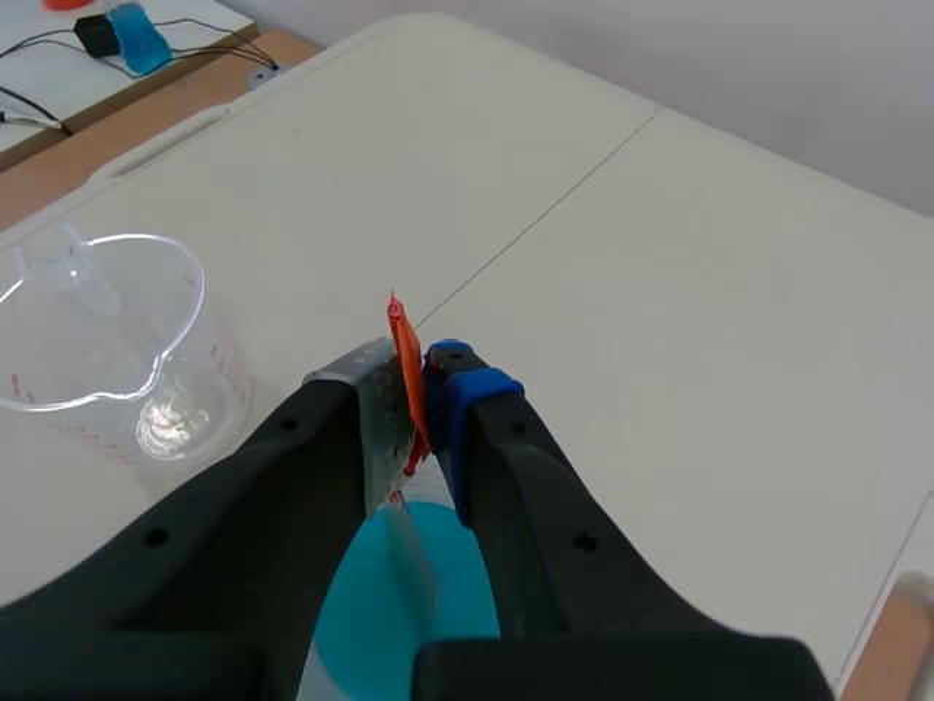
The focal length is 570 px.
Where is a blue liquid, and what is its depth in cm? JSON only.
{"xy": [143, 50], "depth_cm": 85.4}
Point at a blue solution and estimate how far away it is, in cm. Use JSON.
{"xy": [368, 641], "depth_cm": 23.1}
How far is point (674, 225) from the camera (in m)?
0.37
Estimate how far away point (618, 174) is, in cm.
39.6
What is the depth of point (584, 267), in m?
0.35
